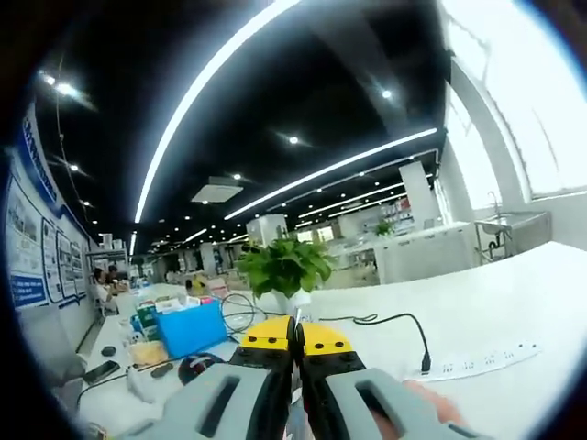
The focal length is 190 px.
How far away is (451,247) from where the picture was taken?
71.1cm

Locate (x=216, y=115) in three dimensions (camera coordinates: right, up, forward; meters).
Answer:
(-1.172, 1.484, 2.107)

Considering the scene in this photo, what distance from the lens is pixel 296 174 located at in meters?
4.23

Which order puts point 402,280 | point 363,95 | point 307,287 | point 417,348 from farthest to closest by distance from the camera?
point 363,95 → point 402,280 → point 307,287 → point 417,348

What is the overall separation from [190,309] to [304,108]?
8.885ft

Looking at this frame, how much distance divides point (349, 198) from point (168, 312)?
506.1cm

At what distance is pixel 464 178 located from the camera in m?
2.82

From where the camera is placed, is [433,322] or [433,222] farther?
[433,222]

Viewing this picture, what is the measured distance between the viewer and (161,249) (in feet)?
16.58

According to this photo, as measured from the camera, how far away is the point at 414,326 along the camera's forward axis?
0.39m

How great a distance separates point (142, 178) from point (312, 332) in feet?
13.38

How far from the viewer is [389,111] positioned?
2530 mm

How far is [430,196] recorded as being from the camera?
170.30 inches

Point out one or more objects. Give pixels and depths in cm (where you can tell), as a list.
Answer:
- black cable [425, 346]
- blue box [192, 328]: 45.8 cm
- leafy plant [286, 269]: 66.6 cm
- white power strip [481, 360]

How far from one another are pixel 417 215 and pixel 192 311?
16.978ft

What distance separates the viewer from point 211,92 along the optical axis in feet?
5.54

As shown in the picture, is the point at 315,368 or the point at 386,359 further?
the point at 386,359

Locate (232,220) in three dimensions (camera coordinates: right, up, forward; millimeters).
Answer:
(-2046, 180, 5277)
